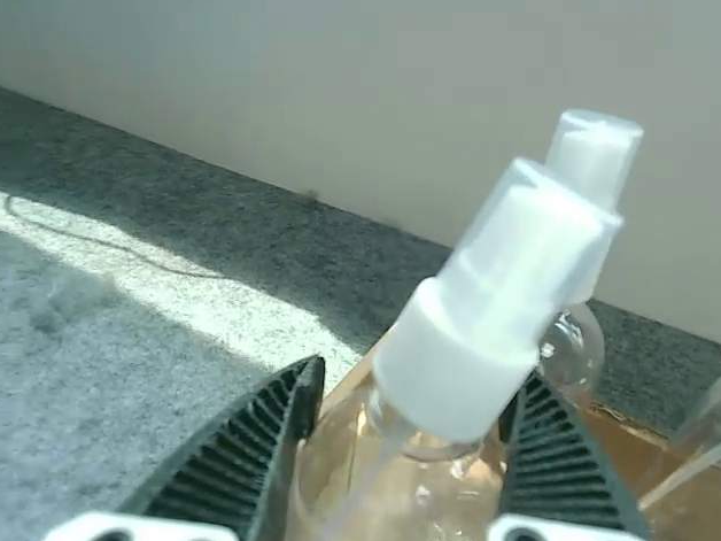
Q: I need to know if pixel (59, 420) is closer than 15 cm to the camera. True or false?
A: False.
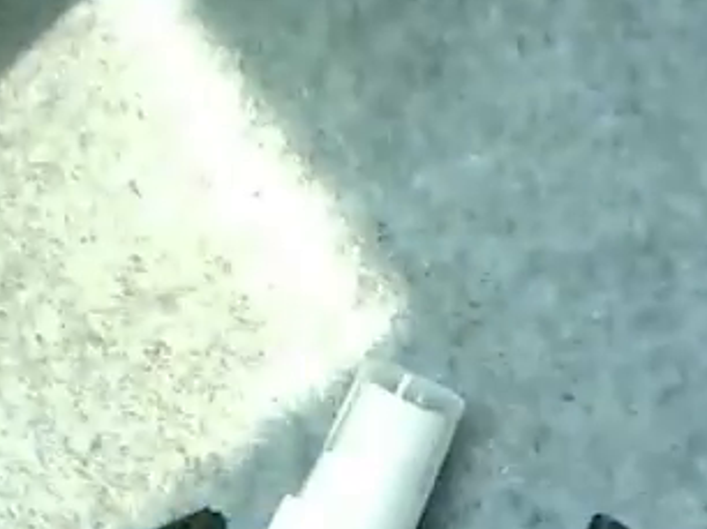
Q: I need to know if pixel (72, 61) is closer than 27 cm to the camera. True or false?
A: True.
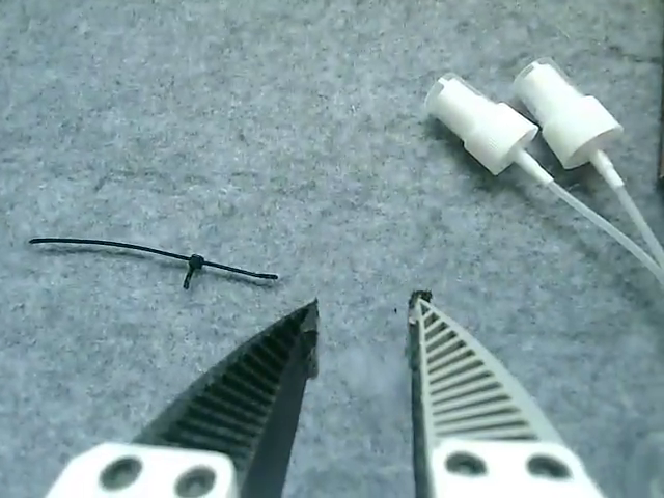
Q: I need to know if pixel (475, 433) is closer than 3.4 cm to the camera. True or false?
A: False.
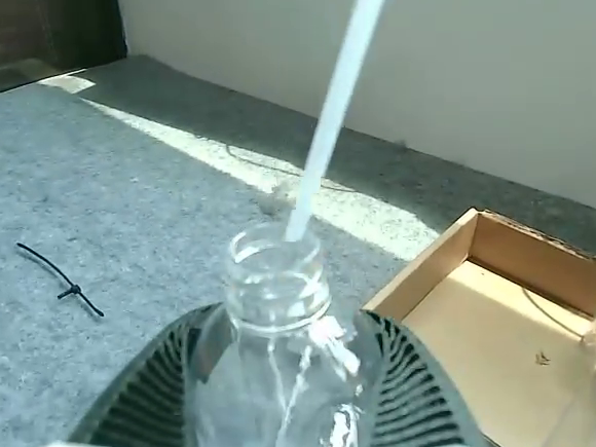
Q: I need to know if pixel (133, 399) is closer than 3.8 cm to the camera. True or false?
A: False.
